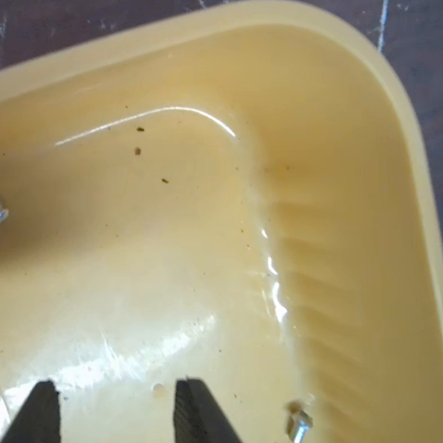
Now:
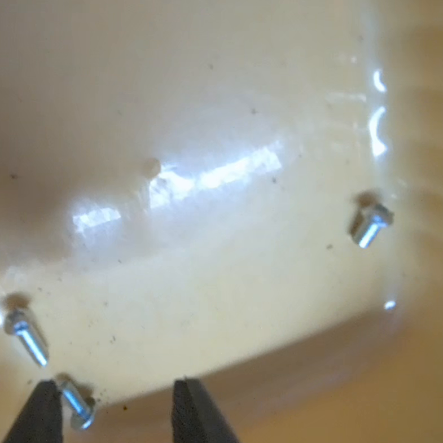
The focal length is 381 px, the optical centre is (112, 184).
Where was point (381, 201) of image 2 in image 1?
[303, 409]
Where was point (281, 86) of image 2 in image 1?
[234, 333]
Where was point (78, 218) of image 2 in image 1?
[104, 428]
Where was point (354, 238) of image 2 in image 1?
[290, 437]
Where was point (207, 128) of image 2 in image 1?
[192, 361]
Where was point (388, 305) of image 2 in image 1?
out of view
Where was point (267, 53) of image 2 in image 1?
[225, 314]
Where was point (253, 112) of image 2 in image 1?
[218, 349]
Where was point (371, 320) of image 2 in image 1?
out of view
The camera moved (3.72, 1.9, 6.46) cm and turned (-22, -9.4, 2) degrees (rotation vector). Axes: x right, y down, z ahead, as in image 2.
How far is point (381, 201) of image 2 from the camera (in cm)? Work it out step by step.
Match in image 1: (303, 409)
Lens distortion: small, but non-square pixels can throw off triangulation
Depth: about 12.2 cm
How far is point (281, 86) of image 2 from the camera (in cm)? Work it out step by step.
Match in image 1: (234, 333)
Lens distortion: small, but non-square pixels can throw off triangulation
Depth: about 10.4 cm
